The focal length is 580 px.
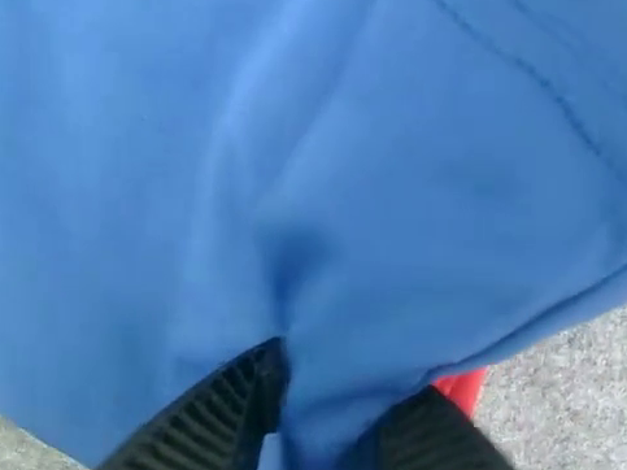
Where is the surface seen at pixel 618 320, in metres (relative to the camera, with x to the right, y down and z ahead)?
(0.103, 0.029, 0.192)

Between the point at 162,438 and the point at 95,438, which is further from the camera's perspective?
the point at 95,438

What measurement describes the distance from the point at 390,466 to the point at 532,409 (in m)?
0.131

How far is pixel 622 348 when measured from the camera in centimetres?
19.5

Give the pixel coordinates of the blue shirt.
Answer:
[301, 144]

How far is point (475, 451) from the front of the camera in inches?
3.67

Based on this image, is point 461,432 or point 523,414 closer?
point 461,432

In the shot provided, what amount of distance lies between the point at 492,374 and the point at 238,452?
126 millimetres

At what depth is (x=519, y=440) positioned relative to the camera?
205 mm

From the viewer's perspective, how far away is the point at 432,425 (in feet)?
0.329

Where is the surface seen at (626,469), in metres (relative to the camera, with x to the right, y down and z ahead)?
(0.116, 0.087, 0.210)

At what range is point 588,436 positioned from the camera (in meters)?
0.205

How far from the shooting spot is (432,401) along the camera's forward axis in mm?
107

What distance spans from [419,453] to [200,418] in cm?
3.8

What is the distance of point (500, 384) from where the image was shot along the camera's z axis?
0.649 ft

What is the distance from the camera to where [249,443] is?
0.104 meters

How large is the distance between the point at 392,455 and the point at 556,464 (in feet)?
0.480

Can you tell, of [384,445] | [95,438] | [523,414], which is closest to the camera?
[384,445]
